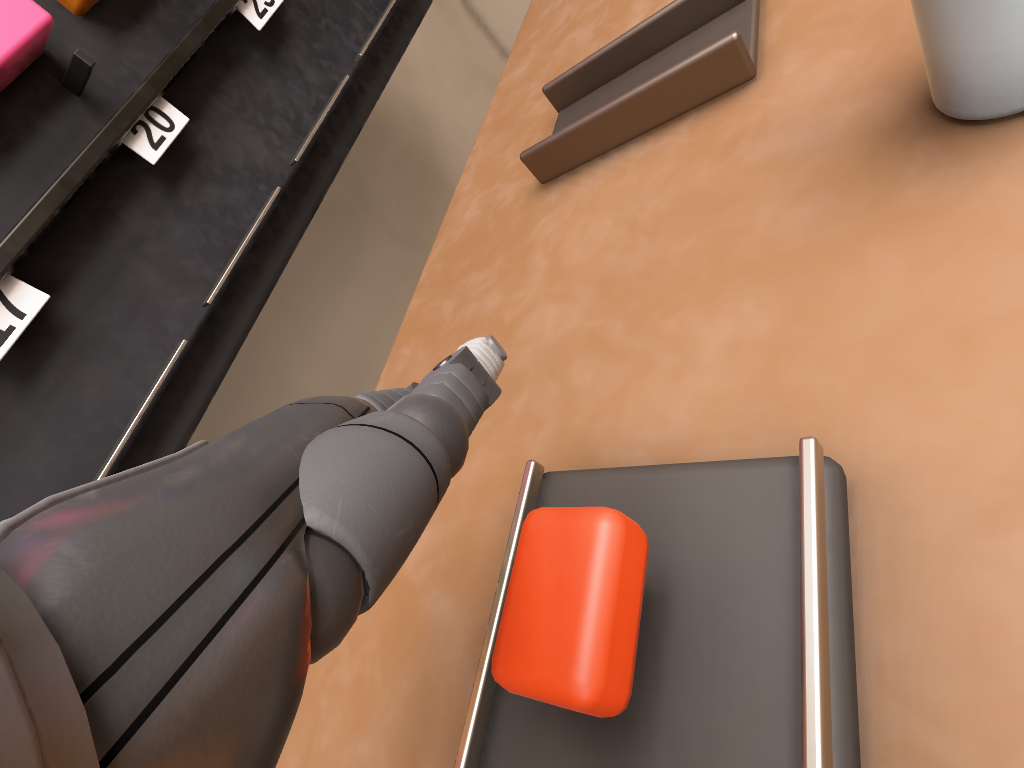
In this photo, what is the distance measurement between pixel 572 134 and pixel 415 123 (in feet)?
6.347

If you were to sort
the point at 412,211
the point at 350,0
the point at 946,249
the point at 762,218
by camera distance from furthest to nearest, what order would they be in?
1. the point at 412,211
2. the point at 350,0
3. the point at 762,218
4. the point at 946,249

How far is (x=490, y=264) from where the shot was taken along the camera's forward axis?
1.520 ft

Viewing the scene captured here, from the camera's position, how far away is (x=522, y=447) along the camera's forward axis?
32.4 centimetres

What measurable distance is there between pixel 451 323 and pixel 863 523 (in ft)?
1.080

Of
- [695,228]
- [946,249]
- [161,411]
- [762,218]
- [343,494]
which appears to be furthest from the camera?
[161,411]

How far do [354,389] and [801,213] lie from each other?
160.7 centimetres

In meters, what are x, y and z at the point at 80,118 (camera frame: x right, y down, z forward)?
(-0.529, -0.325, 0.679)

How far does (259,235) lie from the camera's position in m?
0.879

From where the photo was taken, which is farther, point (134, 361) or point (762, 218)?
point (134, 361)

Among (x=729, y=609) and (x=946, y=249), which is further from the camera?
(x=946, y=249)

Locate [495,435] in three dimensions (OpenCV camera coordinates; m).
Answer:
(-0.010, 0.032, 0.346)

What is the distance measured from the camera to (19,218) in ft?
2.037

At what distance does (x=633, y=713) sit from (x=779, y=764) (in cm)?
4.8

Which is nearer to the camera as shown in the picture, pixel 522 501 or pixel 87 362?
pixel 522 501

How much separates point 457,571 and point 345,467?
244mm

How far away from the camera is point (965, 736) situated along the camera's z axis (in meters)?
0.151

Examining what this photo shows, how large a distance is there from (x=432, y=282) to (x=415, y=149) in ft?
5.908

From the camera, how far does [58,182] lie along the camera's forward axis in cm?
60.3

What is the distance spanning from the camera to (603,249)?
37.1cm

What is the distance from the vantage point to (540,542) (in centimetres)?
18.5

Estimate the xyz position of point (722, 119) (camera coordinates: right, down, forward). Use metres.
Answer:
(0.136, -0.171, 0.359)

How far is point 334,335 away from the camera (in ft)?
5.659
